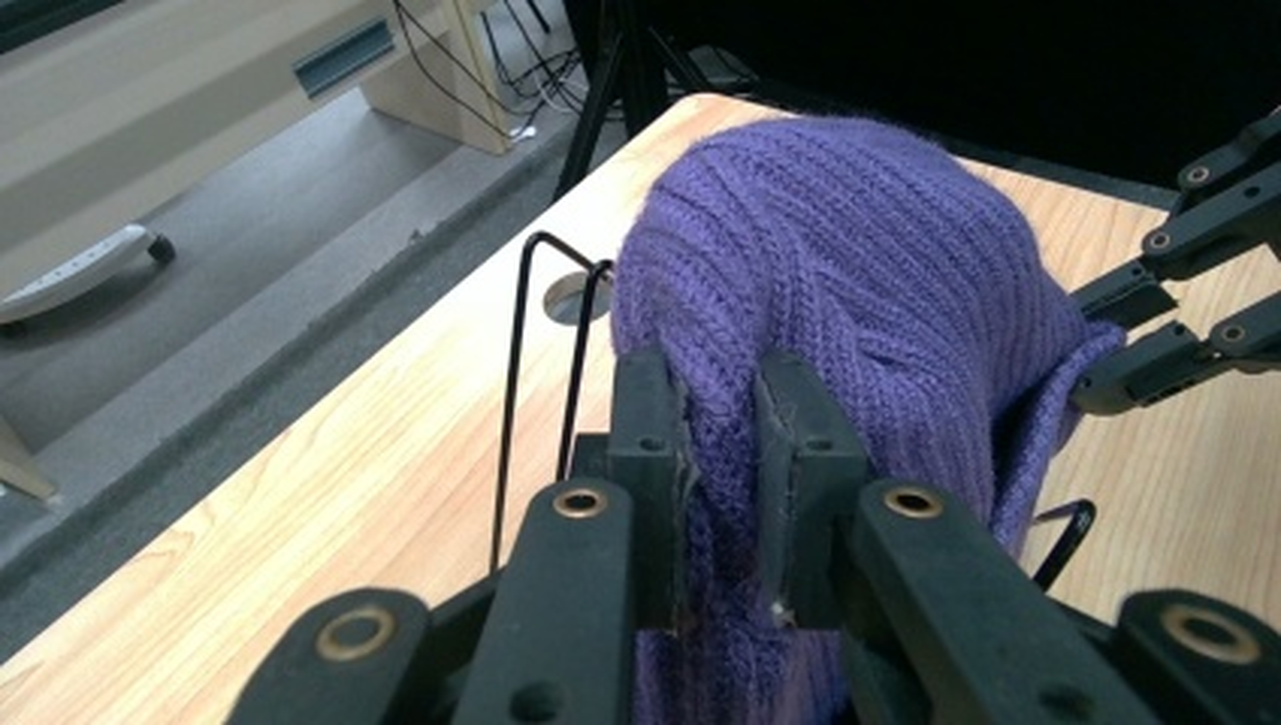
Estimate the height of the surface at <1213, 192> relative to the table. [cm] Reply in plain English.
It's 15.5 cm up.
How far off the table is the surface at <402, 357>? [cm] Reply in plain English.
It's 0.0 cm up.
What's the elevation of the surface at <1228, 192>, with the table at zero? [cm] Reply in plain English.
It's 16.1 cm up.
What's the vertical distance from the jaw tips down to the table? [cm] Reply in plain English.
I'd estimate 20.7 cm.
